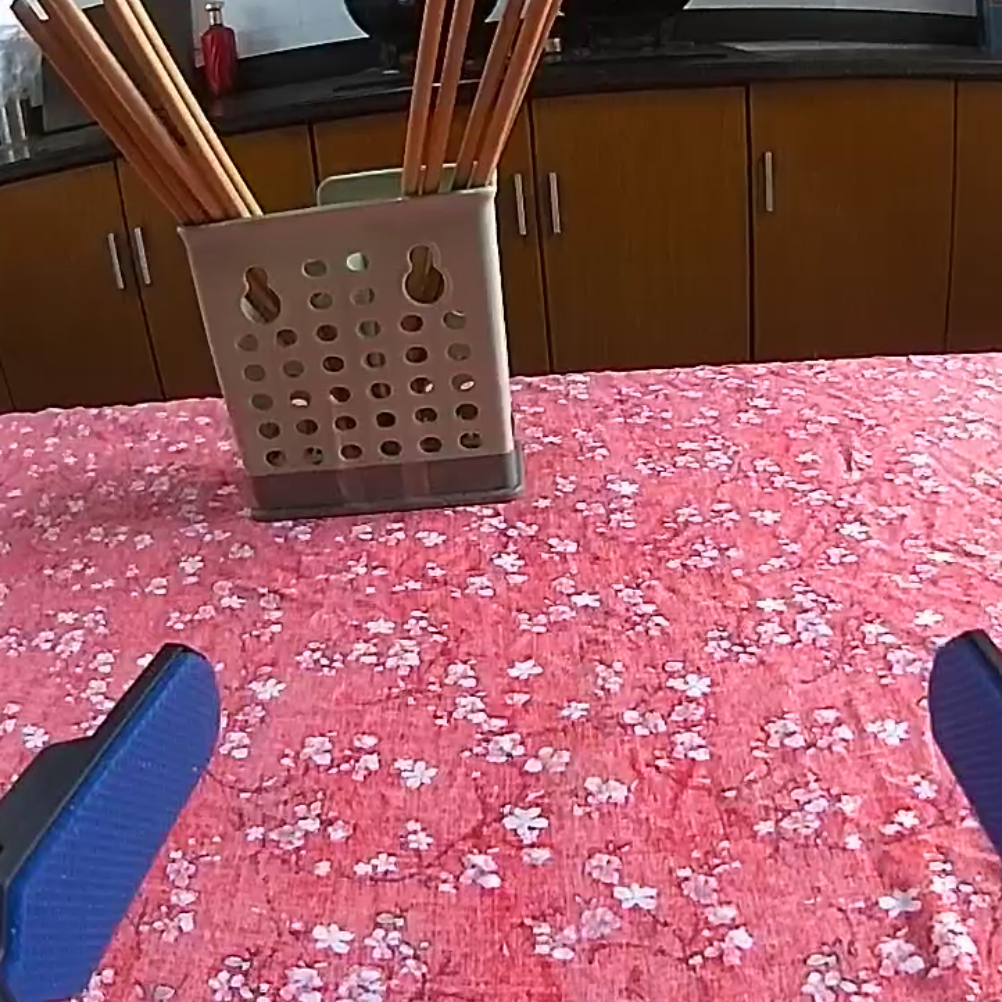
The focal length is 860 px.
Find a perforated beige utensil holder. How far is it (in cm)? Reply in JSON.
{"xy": [357, 329], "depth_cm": 35.1}
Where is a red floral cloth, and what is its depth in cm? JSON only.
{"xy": [580, 930], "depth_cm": 19.0}
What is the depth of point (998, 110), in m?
1.445
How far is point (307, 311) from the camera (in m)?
0.345
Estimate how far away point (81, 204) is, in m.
1.380
